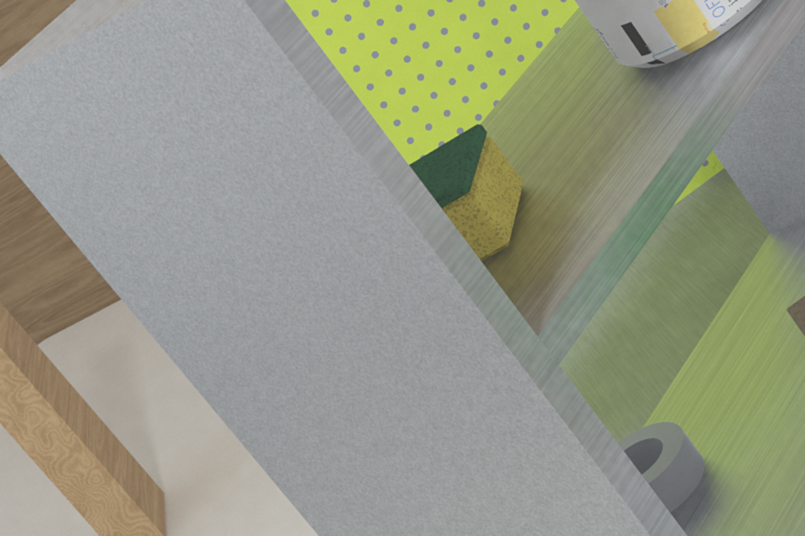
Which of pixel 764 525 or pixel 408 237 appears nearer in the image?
pixel 408 237

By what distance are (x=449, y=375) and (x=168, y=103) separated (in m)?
0.143

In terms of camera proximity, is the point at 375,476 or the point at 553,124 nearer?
the point at 375,476

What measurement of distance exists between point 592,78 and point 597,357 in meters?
0.268

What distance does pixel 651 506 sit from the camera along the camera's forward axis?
70.1 centimetres

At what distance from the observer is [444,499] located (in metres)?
0.758

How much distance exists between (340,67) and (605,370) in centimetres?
25.4

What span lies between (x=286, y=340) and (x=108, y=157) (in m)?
0.099

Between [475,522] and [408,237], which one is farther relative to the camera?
[475,522]

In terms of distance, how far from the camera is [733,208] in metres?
1.166

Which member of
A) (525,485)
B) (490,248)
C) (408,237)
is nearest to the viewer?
(408,237)

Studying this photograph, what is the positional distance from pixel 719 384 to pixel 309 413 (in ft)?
0.902

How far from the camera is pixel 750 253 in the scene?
1.098 meters

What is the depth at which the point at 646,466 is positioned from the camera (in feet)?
3.043

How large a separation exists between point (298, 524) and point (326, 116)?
2408 millimetres

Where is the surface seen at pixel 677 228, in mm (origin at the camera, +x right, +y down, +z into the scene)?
(173, -25, 1195)

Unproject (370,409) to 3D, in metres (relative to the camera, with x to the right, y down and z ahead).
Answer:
(-0.013, 0.056, 0.744)

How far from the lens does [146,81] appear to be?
26.84 inches

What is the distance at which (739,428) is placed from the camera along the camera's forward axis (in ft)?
2.993

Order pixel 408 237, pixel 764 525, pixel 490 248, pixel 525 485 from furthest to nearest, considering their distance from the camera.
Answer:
pixel 764 525 > pixel 490 248 > pixel 525 485 > pixel 408 237

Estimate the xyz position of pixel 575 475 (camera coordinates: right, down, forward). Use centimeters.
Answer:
(6.4, 7.7, 69.8)

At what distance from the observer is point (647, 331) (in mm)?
1099

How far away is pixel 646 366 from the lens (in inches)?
41.82
